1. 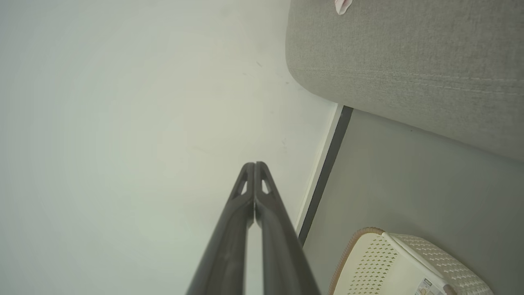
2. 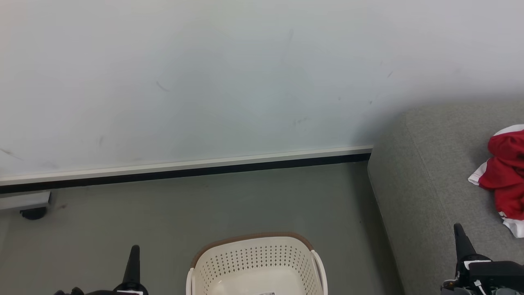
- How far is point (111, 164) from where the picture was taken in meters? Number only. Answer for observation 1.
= 0.517
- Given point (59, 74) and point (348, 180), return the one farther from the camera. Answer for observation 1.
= point (348, 180)
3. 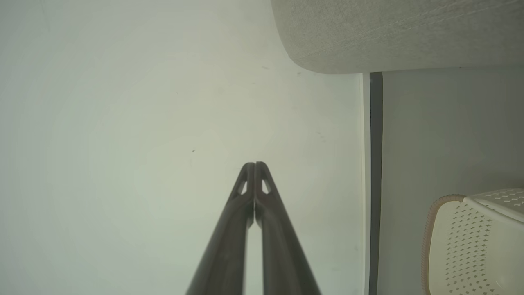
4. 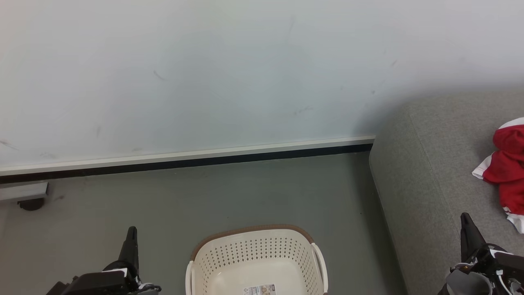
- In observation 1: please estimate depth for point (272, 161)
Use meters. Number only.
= 0.648
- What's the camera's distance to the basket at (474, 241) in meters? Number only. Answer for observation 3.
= 0.374
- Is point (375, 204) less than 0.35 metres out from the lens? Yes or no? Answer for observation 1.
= No.
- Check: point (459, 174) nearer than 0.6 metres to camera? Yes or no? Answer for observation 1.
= Yes.
